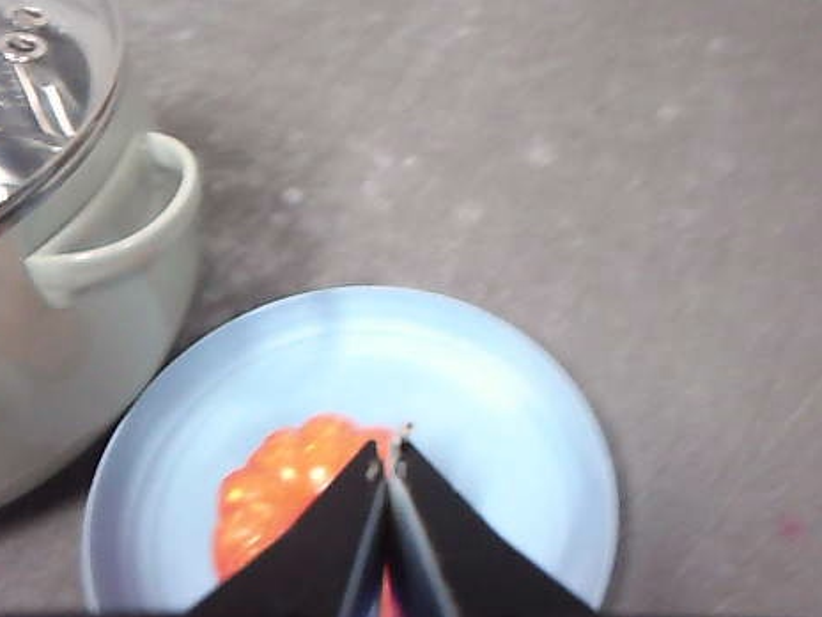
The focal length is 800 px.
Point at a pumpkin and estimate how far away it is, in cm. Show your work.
Position in the image: (277, 486)
Edge pixels: (214, 533), (355, 423)
Size in the image = √((355 - 214)² + (533 - 423)²) = 179 px
Real size ≈ 6.0 cm
Distance from the camera = focal length × real size / size in the image = 800 × 6.0 / 179 = 26.8 cm
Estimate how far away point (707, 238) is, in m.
0.414
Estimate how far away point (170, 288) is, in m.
0.329
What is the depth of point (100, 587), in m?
0.290
